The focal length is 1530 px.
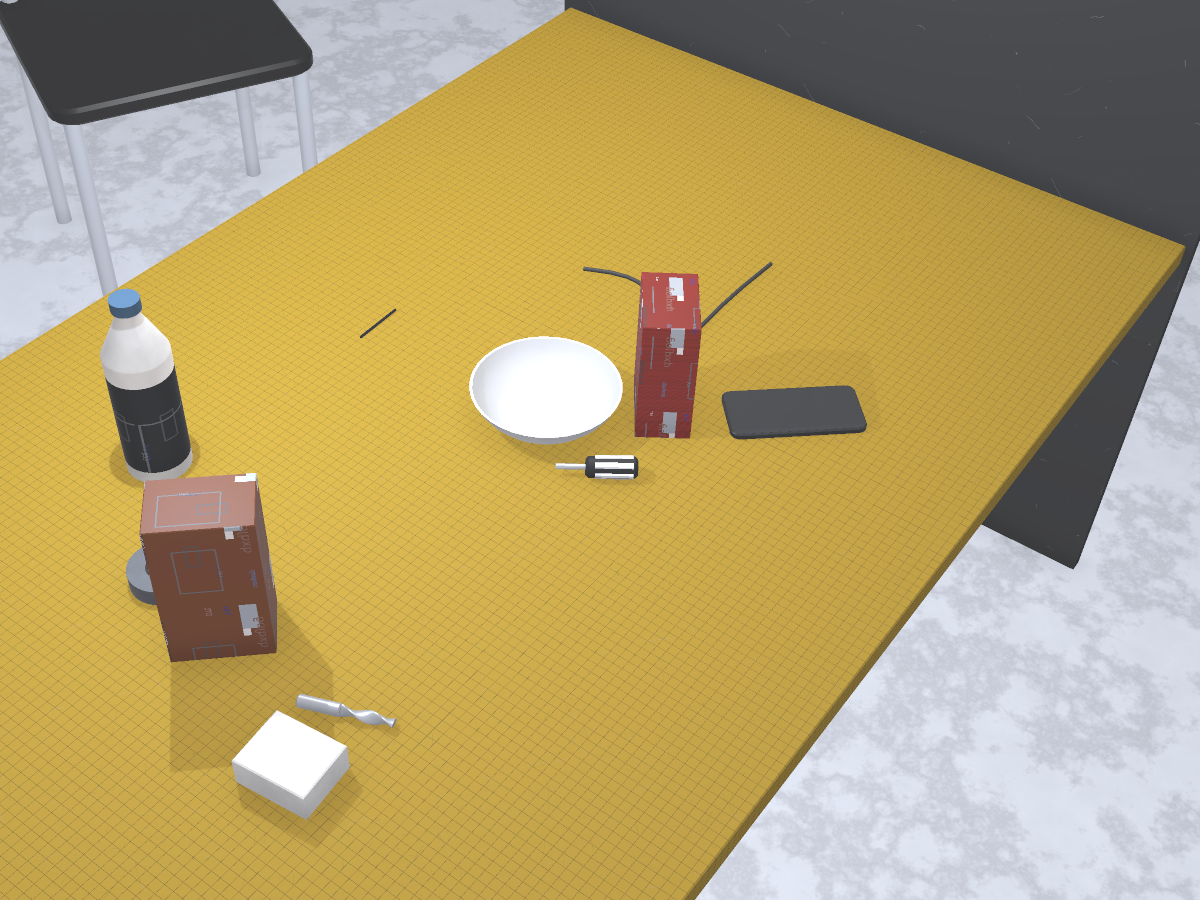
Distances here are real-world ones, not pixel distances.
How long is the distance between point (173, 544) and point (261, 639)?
0.489ft

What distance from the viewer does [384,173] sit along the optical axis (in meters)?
2.024

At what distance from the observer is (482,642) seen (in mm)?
1459

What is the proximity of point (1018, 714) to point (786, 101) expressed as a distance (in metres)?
0.937

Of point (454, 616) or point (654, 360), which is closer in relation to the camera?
point (454, 616)

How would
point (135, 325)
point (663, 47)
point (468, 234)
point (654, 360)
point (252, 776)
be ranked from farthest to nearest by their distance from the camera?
point (663, 47)
point (468, 234)
point (654, 360)
point (135, 325)
point (252, 776)

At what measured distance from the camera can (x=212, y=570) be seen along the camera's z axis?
135.0cm

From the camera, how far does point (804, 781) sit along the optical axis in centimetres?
209.1

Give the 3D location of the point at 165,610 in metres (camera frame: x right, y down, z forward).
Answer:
(-0.391, 0.144, 1.377)

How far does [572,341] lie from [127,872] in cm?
74.6

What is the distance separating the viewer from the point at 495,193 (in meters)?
2.000

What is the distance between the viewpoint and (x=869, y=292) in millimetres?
1878

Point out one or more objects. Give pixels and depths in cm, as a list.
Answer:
- box (210,566): 134.6 cm
- phone (793,412): 170.1 cm

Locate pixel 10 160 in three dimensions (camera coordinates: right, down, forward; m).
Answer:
(-1.191, -0.585, 3.096)

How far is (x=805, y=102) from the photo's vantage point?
2195 mm

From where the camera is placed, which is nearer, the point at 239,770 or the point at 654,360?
the point at 239,770

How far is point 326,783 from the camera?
4.327ft

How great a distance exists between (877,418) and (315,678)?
68.9cm
